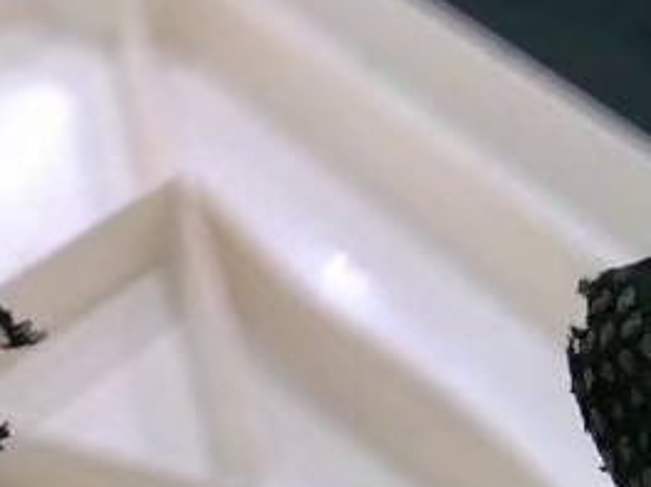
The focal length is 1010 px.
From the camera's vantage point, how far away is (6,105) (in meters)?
0.260

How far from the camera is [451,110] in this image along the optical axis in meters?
0.286

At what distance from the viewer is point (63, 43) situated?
0.279 m

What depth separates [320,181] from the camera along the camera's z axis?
10.46 inches

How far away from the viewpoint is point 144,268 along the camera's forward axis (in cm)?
23.3

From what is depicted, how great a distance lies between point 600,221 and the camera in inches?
10.67

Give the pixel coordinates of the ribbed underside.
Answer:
(221, 325)

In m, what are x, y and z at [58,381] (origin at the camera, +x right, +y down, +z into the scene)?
(-0.057, 0.029, 0.208)

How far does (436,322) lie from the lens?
0.241m

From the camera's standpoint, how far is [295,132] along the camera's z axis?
0.278 m
